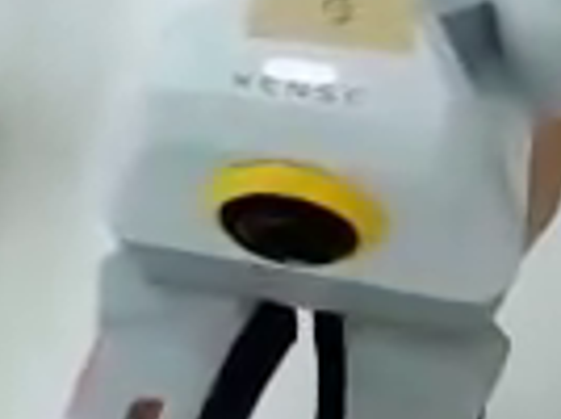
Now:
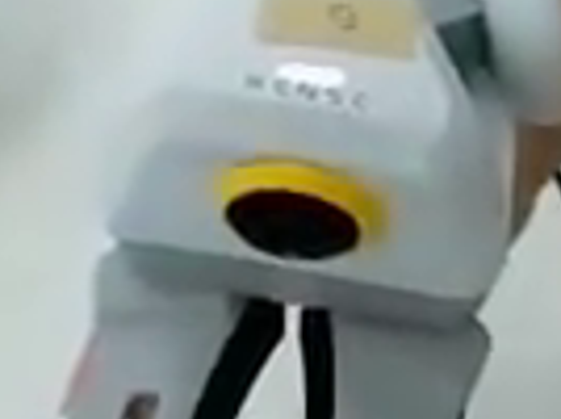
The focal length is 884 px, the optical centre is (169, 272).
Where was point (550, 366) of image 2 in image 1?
out of view
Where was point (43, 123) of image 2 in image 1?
[100, 152]
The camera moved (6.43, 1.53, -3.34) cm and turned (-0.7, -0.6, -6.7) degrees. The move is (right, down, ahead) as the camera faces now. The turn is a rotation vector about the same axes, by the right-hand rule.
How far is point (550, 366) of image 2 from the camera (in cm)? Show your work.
Same point in image 1: out of view, so can't triangulate
Depth by eye ≈ 39.7 cm
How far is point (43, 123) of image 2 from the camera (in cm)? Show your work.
Same point in image 1: (100, 152)
Lens distortion: small
Corrected for the turn = (100, 152) rotated by (0.7, 0.6, 6.7) degrees = (124, 134)
Disparity in x = 124 - 43 = 81 px
Pixels from centre = 124 - 169 = -45 px
Depth = (focal length * move right - pixels from centre * move ahead) / disparity = (884 * 6.43 - (-45) * (-3.34)) / 81 = (5684.12 - 150.3) / 81 = 5533.82 / 81 = 68.3 cm
